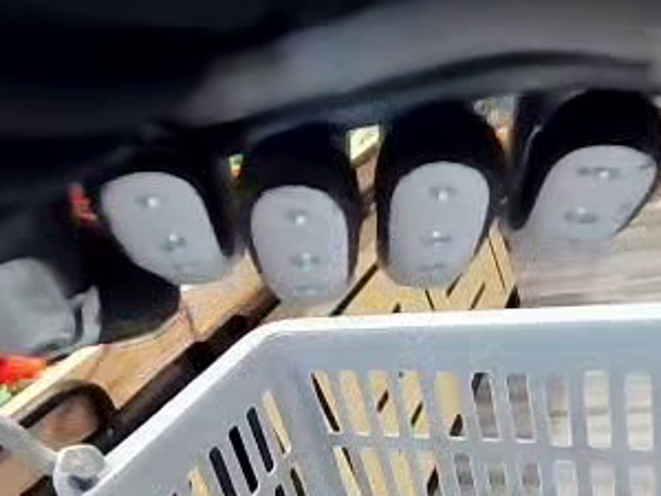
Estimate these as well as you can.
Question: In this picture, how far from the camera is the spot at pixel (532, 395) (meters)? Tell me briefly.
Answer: The distance between the lens and the spot at pixel (532, 395) is 0.268 m.

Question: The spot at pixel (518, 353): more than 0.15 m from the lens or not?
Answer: Yes

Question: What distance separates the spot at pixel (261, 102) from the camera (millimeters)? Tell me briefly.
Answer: Relative to the camera, the spot at pixel (261, 102) sits at a depth of 72 mm.

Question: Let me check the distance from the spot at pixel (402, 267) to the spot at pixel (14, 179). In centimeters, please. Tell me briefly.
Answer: Going straight from the spot at pixel (402, 267) to the spot at pixel (14, 179) covers 5.3 cm.

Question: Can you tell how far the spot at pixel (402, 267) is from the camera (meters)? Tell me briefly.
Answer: The distance between the lens and the spot at pixel (402, 267) is 0.097 m.

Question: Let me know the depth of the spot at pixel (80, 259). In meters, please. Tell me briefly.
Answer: From where the picture was taken, the spot at pixel (80, 259) is about 0.090 m away.

